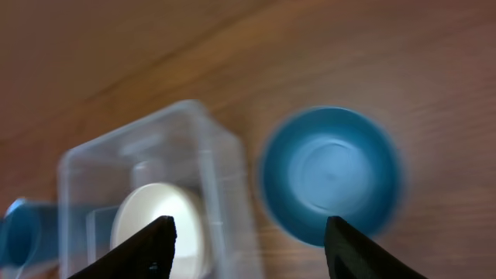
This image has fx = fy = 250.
Query: If we cropped this photo down to only its right half, would the blue bowl located at [329, 175] still be in it? Return JSON.
Result: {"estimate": "yes"}
Query: The blue bowl located at [329, 175] would end up on which side, right or left, if the picture were turned through 180°? Return JSON.
Result: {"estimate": "left"}
